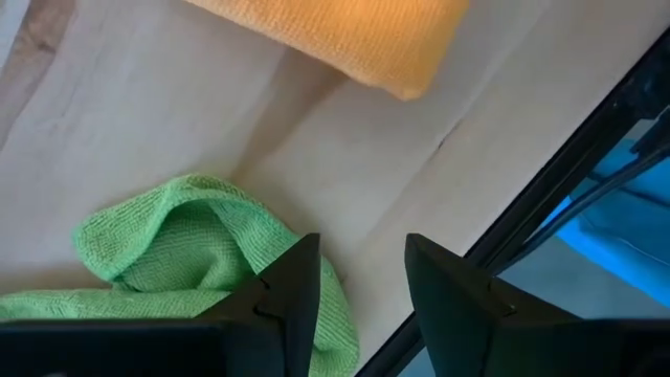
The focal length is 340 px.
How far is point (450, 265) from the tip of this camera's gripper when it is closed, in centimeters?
3.3

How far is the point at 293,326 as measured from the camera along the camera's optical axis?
0.214ft

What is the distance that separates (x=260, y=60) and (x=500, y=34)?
0.105 meters

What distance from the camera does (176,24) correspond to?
139 millimetres

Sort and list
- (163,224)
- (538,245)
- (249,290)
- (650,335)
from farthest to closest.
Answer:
(538,245) > (163,224) > (249,290) > (650,335)

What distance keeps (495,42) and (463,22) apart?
0.017 m

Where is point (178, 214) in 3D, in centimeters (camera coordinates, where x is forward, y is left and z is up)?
(14.6, 6.9, -1.0)

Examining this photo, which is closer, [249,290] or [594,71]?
[249,290]

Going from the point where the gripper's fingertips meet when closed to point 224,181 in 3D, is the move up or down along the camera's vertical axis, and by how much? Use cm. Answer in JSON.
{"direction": "up", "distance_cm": 2.3}

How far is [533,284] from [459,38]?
5.29 inches

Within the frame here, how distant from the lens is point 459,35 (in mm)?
146

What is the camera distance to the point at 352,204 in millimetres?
168

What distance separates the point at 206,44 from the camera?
0.142 meters

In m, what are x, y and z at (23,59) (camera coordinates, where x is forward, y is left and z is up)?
(0.140, 0.131, 0.055)

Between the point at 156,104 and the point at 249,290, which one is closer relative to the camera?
the point at 249,290

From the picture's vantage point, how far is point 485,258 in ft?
0.593

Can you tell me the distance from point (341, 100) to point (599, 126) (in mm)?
124

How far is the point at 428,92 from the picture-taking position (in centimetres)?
15.3

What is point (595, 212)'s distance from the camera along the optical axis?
0.171 metres

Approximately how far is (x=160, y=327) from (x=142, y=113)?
142 mm

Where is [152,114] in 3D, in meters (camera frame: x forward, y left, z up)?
(0.150, 0.082, 0.034)

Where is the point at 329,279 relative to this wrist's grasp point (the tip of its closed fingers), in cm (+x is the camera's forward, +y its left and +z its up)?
(5.4, 1.4, -2.3)

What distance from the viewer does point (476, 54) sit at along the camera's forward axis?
0.149m

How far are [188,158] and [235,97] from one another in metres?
0.036

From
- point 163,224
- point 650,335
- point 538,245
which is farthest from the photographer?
point 538,245

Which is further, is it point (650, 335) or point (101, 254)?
point (101, 254)

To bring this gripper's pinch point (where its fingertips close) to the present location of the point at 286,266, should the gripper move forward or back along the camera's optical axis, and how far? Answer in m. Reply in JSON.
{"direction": "back", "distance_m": 0.030}
